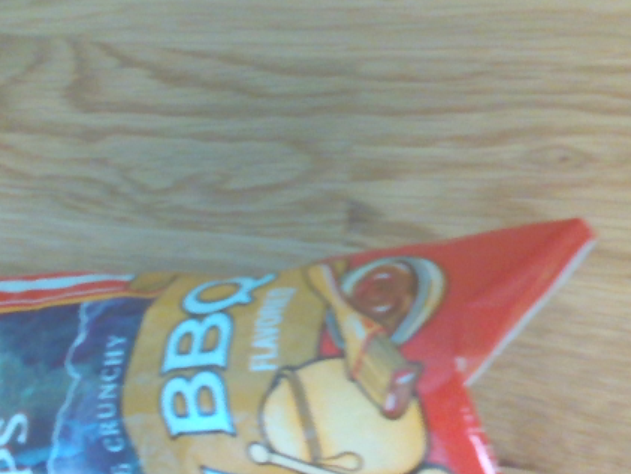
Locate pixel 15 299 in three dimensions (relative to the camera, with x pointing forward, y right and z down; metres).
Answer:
(0.209, -0.069, 0.015)

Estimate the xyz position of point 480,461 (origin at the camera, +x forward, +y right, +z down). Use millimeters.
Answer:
(131, 24, 32)

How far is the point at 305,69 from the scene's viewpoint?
25.0 centimetres

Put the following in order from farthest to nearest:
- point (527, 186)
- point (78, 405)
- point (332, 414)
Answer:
point (527, 186) → point (78, 405) → point (332, 414)

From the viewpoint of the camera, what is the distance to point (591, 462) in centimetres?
23.0

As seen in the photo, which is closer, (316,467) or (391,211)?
(316,467)

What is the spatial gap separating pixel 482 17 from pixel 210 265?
0.326 feet

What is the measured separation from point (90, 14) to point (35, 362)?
0.114 meters

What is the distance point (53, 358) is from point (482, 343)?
9.5 cm

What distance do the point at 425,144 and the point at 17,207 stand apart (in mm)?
115

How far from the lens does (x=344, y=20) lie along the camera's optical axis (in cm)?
25.1

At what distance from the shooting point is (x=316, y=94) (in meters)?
0.249

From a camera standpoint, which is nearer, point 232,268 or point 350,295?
point 350,295

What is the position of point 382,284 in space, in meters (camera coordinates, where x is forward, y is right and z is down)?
(0.145, 0.011, 0.008)

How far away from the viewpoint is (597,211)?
237mm

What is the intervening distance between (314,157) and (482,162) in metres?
0.045

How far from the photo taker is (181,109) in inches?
9.92

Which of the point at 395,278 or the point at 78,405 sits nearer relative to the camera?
the point at 395,278

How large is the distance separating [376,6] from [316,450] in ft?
0.479

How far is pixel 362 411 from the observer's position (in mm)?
138

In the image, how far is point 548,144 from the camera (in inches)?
9.48

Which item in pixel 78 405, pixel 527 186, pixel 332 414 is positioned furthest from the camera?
pixel 527 186

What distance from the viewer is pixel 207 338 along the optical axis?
159 millimetres
